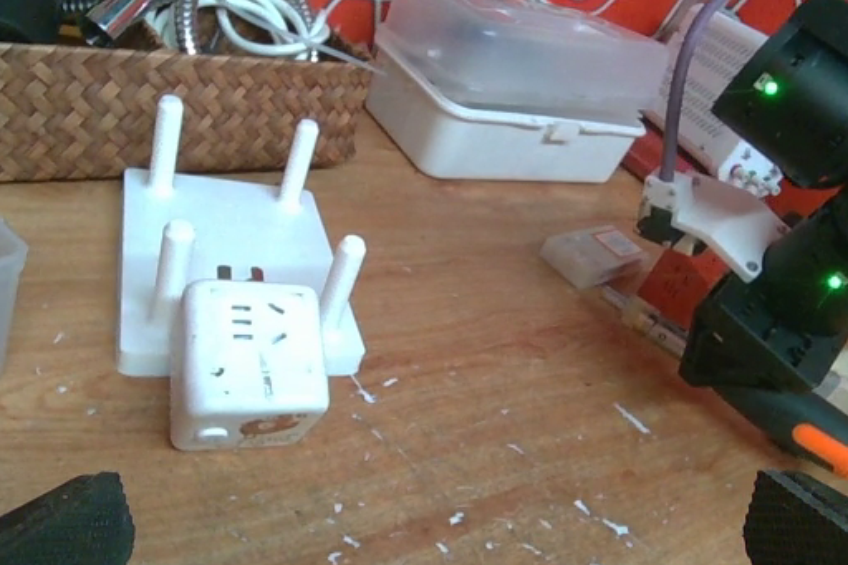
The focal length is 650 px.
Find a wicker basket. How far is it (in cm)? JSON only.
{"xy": [28, 111], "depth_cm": 34.8}
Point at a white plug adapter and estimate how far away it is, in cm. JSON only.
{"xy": [249, 380], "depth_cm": 24.9}
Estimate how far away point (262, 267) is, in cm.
36.9
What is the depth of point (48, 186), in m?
0.383
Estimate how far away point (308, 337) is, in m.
0.270
